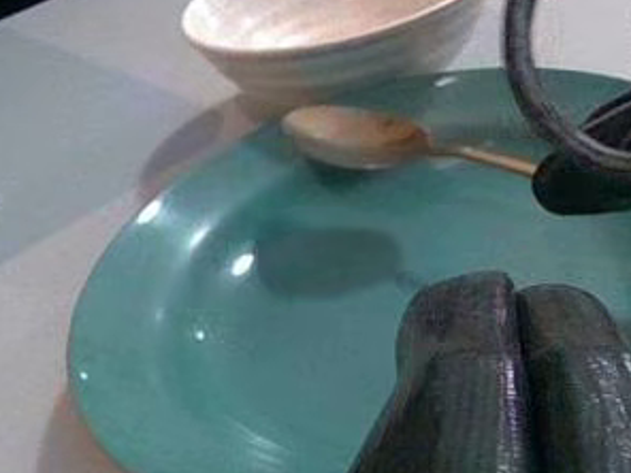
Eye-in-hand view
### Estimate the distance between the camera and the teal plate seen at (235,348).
29.0 centimeters

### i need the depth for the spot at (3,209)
44.2 centimeters

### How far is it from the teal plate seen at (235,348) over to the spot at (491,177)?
11.7 centimeters

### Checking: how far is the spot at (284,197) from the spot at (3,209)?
16.8 centimeters

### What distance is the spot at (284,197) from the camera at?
34.5 centimeters

